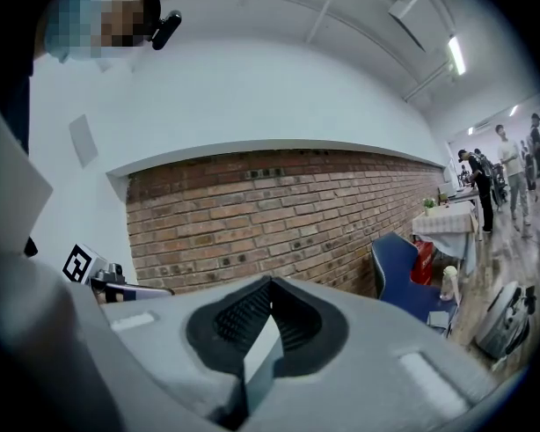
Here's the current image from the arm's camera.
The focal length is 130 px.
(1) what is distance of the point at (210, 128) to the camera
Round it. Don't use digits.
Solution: Fifty-one centimetres.
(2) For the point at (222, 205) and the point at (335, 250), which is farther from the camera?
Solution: The point at (335, 250).
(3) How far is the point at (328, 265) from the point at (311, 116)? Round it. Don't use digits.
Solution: Eighty-eight centimetres.
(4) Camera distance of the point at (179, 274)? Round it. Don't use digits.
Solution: Fifty-five centimetres.
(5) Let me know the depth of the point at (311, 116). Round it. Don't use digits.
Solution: Sixty-five centimetres.
